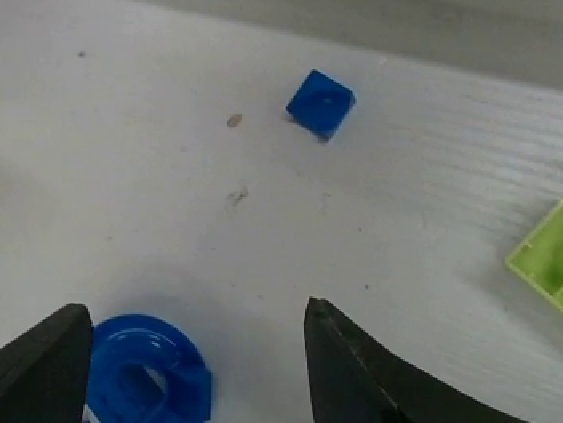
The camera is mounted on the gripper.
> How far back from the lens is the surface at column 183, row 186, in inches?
8.7 inches
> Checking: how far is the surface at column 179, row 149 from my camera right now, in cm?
22.3 centimetres
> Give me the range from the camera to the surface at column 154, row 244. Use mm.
220 millimetres
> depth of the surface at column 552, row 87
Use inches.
7.7 inches
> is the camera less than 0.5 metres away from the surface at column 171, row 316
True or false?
True
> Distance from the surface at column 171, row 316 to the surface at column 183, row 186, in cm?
4.5 centimetres
